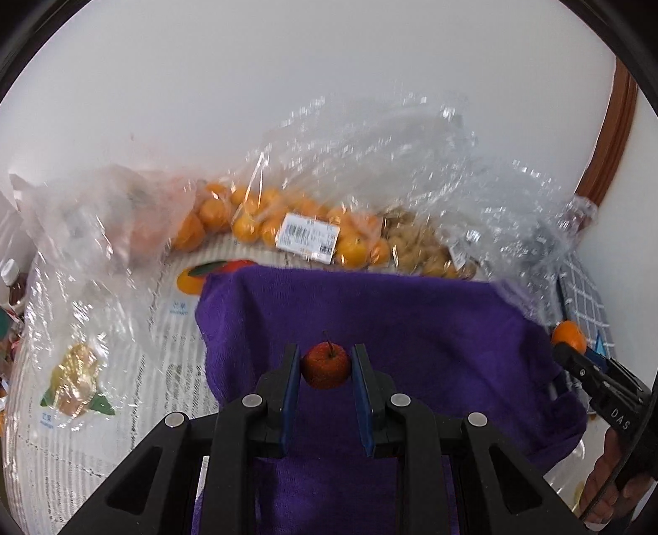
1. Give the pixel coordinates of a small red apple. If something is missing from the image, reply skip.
326,366
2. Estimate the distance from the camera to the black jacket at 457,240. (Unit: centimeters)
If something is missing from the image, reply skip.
skip
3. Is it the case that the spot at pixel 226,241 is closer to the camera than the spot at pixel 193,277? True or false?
false
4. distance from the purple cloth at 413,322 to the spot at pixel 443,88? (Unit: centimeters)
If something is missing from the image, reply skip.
~30.5 cm
